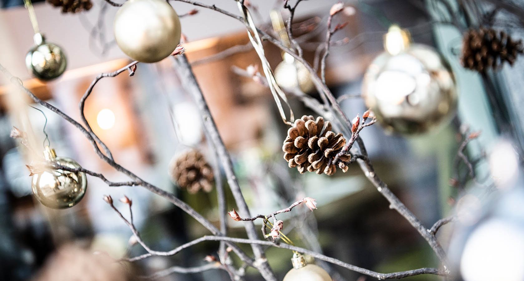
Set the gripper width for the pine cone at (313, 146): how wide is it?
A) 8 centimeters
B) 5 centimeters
B
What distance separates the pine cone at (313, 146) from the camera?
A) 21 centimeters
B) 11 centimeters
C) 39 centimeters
C
